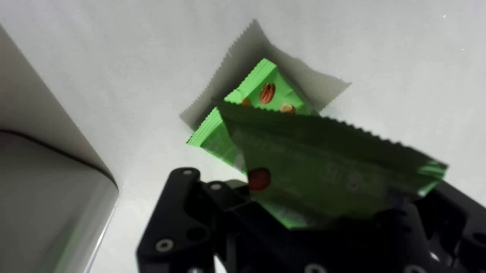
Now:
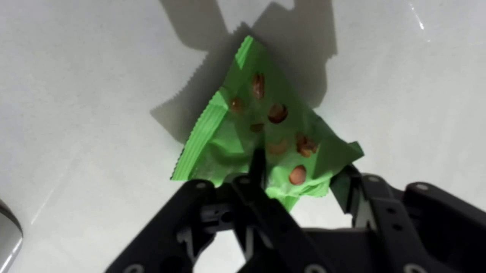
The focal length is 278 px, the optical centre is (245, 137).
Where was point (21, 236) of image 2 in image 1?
[118, 196]
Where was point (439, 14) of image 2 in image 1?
[445, 54]
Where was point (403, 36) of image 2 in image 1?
[414, 70]
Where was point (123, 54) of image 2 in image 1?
[206, 77]
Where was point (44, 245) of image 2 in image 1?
[130, 205]
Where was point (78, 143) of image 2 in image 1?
[166, 135]
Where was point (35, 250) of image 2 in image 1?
[123, 208]
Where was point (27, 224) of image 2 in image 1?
[121, 188]
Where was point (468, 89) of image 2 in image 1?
[471, 110]
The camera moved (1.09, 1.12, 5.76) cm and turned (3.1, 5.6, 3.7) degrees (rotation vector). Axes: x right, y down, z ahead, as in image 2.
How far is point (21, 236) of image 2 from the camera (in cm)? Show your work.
Same point in image 1: (118, 196)
Lens distortion: small
With the camera's turn undone = (118, 196) rotated by (-3.1, -5.6, -3.7) degrees = (86, 225)
Shift in x = 86 - 21 = 65 px
Pixels from centre = 86 - 245 = -159 px
Depth = (focal length * move right - pixels from centre * move ahead) / shift = (278 * 1.09 - (-159) * 5.76) / 65 = (303.02 - (-915.84)) / 65 = 1218.86 / 65 = 18.8 cm
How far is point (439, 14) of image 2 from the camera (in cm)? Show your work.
Same point in image 1: (445, 54)
Lens distortion: small
With the camera's turn undone = (445, 54) rotated by (-3.1, -5.6, -3.7) degrees = (399, 64)
Shift in y = 64 - 14 = 50 px
Pixels from centre = 64 - 137 = -73 px
Depth = (focal length * move down - pixels from centre * move ahead) / shift = (278 * 1.12 - (-73) * 5.76) / 50 = (311.36 - (-420.48)) / 50 = 731.84 / 50 = 14.6 cm
